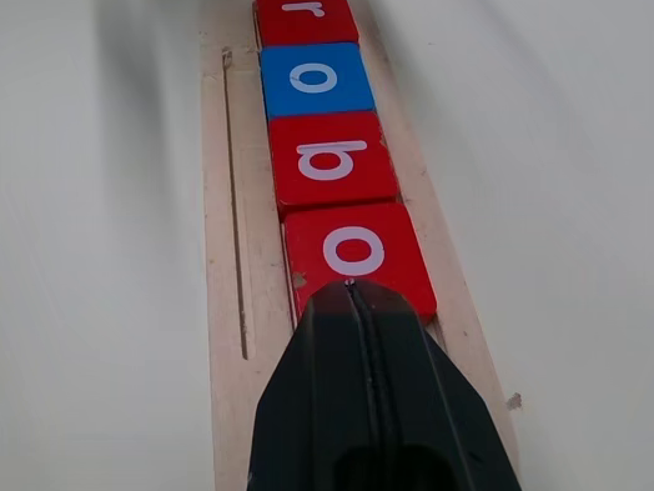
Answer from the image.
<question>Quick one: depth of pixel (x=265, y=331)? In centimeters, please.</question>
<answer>Roughly 10.5 cm.</answer>
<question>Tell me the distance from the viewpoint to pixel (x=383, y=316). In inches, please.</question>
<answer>Roughly 3.0 in.</answer>
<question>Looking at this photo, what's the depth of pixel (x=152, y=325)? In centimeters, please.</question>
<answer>Roughly 11.7 cm.</answer>
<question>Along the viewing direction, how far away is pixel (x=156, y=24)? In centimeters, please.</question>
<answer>Roughly 17.5 cm.</answer>
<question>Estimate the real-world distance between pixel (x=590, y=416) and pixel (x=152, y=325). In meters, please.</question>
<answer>Roughly 0.103 m.</answer>
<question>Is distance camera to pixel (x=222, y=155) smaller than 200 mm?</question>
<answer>Yes.</answer>
